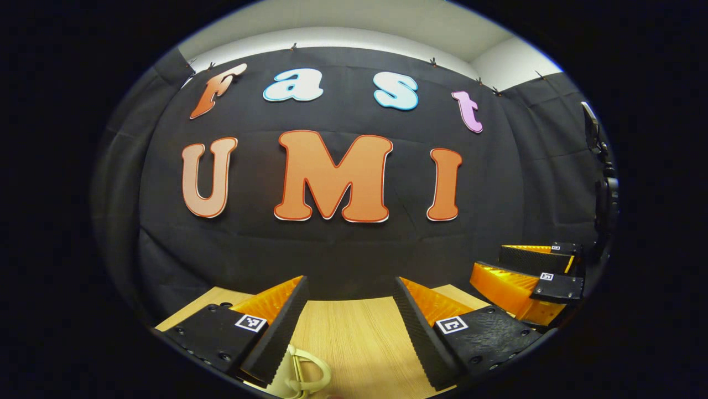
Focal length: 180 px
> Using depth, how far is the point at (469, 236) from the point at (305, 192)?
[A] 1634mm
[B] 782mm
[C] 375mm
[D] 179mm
B
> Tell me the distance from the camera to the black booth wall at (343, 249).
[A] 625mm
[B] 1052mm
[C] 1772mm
A
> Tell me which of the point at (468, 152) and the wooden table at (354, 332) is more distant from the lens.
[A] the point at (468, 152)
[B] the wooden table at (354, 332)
A
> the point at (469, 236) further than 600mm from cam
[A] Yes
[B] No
A
